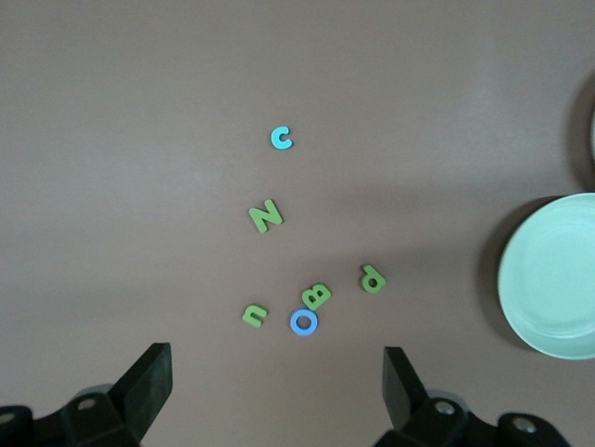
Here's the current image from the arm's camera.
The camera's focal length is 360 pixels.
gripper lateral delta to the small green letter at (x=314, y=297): Right by 27 mm
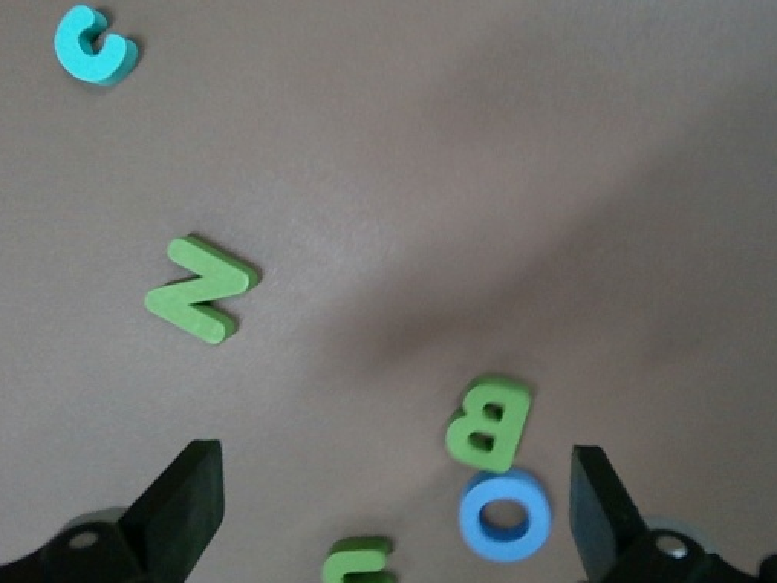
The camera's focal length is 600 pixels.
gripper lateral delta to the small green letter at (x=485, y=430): Right by 28 mm
